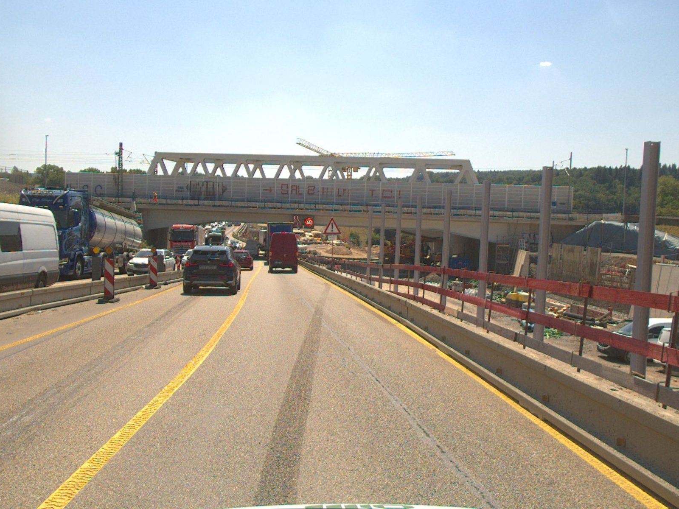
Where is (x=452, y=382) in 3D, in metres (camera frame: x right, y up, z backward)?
(1.33, -1.44, -8.12)

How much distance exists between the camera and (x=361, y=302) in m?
20.3

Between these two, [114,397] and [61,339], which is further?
[61,339]

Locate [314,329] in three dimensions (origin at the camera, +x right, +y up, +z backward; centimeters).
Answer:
(-49, -140, -1342)

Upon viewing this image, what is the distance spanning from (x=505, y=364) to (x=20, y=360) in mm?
6301

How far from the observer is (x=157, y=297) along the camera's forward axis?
2134 centimetres

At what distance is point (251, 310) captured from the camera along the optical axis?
1739cm

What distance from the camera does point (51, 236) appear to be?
68.4ft

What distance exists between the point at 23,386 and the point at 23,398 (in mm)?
746

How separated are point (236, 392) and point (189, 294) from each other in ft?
52.3

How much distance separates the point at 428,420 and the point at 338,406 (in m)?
1.04

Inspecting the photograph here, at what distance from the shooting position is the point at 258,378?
8252 mm

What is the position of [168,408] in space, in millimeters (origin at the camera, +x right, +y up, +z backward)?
(-1642, -1406, -6536)

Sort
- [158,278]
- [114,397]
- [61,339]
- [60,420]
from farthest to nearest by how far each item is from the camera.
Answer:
[158,278], [61,339], [114,397], [60,420]

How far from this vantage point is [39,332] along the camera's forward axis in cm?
1218

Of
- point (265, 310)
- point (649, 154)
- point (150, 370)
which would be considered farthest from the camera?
point (265, 310)

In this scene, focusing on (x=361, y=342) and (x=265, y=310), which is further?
(x=265, y=310)

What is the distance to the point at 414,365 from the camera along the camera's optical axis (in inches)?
365

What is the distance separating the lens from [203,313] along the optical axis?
16503 millimetres

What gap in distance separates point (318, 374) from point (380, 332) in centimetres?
452

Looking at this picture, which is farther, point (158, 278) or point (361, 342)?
point (158, 278)

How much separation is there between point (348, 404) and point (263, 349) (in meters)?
4.06

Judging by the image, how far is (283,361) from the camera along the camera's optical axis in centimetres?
953
